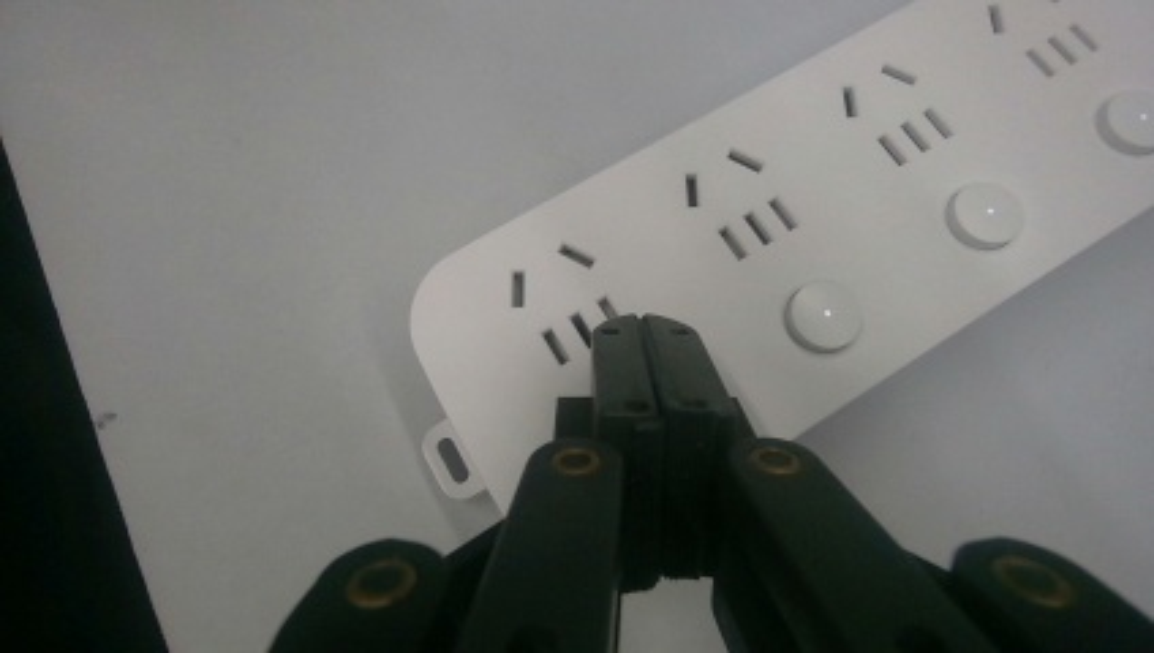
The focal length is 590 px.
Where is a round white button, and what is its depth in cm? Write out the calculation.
Location: (823, 314)
Edges: (787, 316), (861, 316)
Span in the image = 861 - 787 = 74 px
Real span: about 1.4 cm
Distance from the camera = focal length * real span / span in the image = 590 * 1.4 / 74 = 11.2 cm
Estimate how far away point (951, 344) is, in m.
0.15
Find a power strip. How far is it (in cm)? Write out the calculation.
Location: (839, 216)
Edges: (732, 105), (881, 380)
Span in the image = sqrt((881 - 732)^2 + (380 - 105)^2) = 313 px
Real span: about 6.6 cm
Distance from the camera = focal length * real span / span in the image = 590 * 6.6 / 313 = 12.4 cm
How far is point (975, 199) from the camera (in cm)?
12.2
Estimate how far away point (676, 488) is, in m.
0.07
